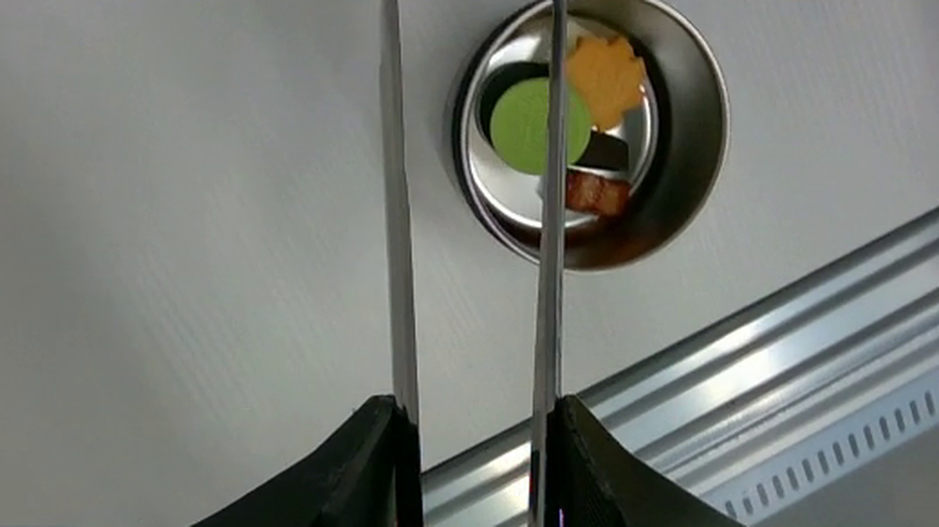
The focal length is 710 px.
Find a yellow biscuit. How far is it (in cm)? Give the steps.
Pixel: (602, 67)
Edges: (585, 37), (628, 108)
Size in pixels = sqrt((628 - 585)^2 + (108 - 37)^2) = 83 px
True size ≈ 3.8 cm
Depth = focal length * true size / size in pixels = 710 * 3.8 / 83 = 32.5 cm
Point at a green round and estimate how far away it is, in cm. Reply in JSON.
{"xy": [519, 129], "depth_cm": 32.0}
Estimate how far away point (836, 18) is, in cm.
36.3
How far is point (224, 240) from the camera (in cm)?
34.2
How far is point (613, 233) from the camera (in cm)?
34.3
